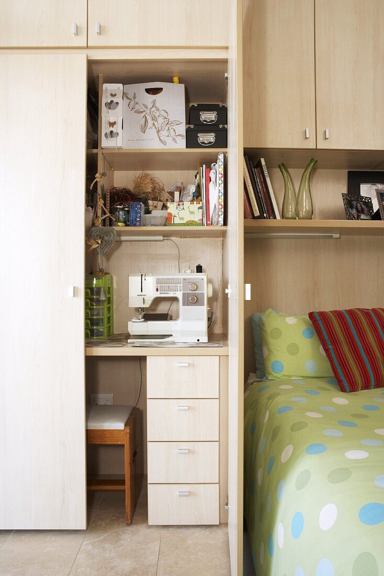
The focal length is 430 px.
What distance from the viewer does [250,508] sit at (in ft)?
5.69

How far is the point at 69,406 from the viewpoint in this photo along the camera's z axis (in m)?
1.89

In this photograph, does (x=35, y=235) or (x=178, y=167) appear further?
(x=178, y=167)

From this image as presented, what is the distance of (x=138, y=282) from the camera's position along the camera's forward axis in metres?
2.08

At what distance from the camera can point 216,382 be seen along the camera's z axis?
194 cm

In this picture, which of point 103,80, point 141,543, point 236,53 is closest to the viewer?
point 236,53

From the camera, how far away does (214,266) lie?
2439mm

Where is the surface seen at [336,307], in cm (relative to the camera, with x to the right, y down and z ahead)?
(81, 11, 240)

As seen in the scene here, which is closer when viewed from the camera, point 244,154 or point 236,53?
point 236,53

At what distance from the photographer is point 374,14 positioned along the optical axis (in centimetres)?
206

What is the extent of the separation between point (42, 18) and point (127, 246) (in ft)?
3.75

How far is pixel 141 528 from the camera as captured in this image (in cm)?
194

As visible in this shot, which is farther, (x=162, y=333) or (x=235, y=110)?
(x=162, y=333)

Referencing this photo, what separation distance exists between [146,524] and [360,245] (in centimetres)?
182

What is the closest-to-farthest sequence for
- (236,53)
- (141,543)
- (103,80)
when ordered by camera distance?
(236,53) → (141,543) → (103,80)

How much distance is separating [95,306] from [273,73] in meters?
1.43

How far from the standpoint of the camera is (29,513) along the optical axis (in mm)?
1883

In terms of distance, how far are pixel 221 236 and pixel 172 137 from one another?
60cm

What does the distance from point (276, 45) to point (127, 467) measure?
2116mm

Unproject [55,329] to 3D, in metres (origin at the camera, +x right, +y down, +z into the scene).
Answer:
(-0.61, 0.18, 1.89)

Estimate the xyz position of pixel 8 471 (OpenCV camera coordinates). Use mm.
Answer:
(-810, 809, 1883)

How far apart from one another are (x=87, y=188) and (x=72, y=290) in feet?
2.30

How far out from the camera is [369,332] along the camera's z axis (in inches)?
76.9
